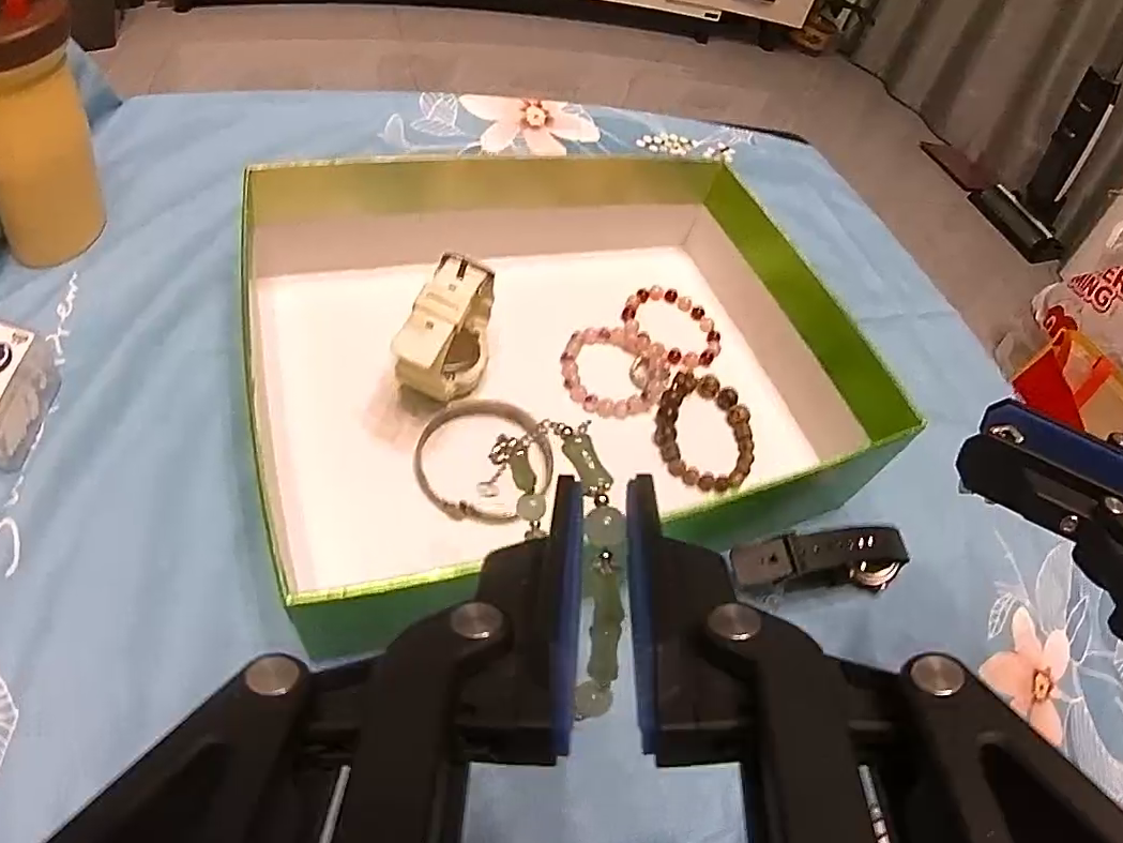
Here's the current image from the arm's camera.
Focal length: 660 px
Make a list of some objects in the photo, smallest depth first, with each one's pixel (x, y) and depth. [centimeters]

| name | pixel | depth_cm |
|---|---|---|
| cream wristwatch | [440, 352] | 25.3 |
| black wristwatch | [869, 558] | 27.0 |
| green cardboard box | [336, 256] | 32.4 |
| brown bead bracelet | [681, 384] | 34.3 |
| pink bead bracelet | [650, 371] | 34.7 |

